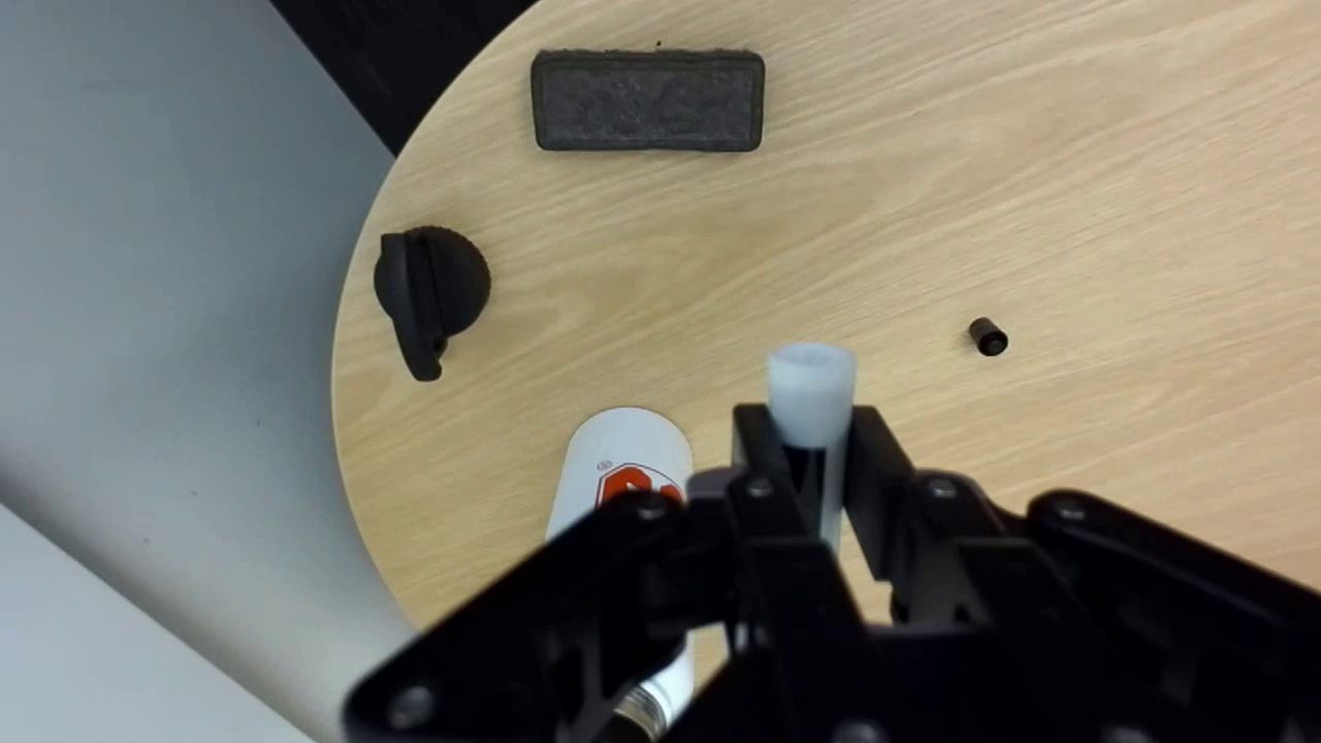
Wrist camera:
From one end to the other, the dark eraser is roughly 5 inches.
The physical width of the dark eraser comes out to 2 inches.
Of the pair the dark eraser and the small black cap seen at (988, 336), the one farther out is the small black cap.
